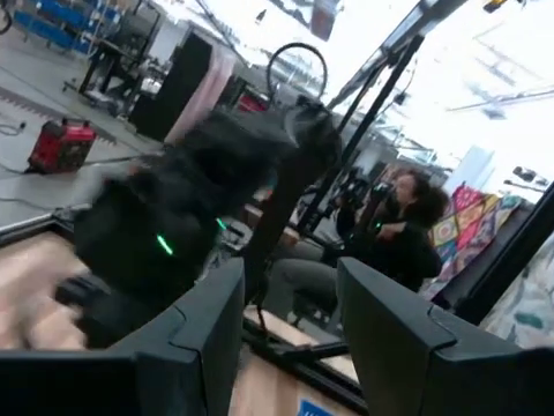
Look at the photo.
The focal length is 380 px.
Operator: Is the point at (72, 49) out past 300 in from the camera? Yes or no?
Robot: no
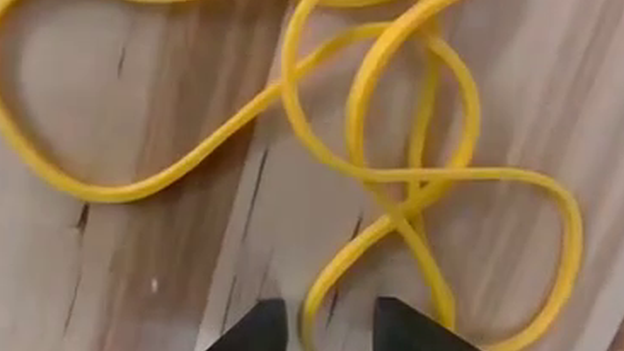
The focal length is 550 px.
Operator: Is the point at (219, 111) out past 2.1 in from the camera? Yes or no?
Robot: yes
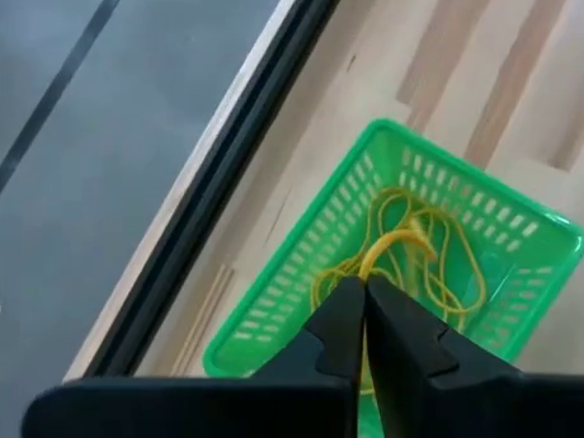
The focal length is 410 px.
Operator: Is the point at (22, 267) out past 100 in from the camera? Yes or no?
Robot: no
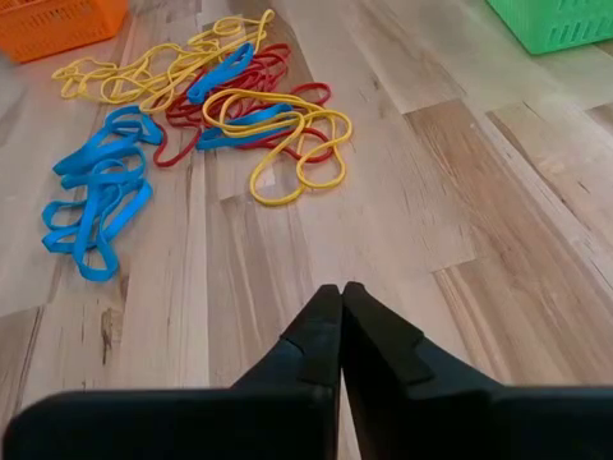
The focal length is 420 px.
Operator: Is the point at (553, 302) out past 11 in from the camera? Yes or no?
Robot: no
